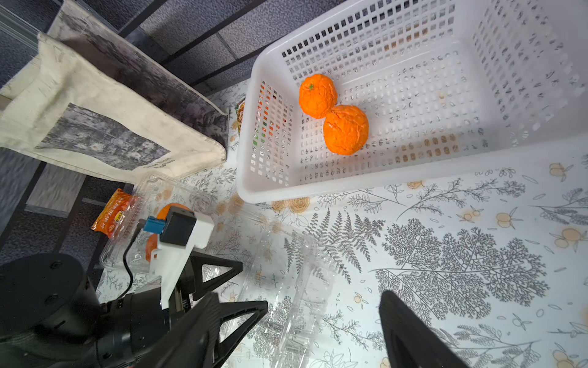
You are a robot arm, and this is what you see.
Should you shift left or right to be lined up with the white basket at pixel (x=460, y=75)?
To center on the white basket, the arm must translate right.
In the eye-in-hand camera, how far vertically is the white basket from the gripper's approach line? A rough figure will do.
Aligning the fingers with the white basket, as seen in the wrist camera, takes a vertical move of 9 centimeters up.
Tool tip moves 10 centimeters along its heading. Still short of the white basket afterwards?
Yes
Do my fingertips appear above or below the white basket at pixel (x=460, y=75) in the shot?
In the shot, the fingertips are below the white basket at pixel (x=460, y=75).
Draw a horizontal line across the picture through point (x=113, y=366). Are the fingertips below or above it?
The fingertips appear above point (x=113, y=366) in the picture.
